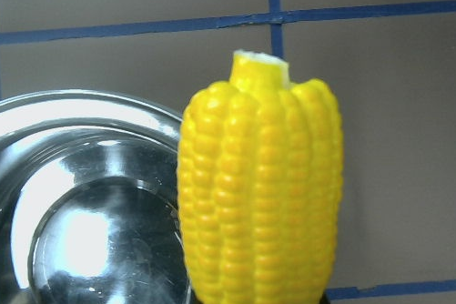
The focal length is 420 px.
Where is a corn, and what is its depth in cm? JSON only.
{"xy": [260, 170], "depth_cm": 11.6}
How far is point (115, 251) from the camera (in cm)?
32.9
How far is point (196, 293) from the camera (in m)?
0.138
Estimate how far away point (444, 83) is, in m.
0.363
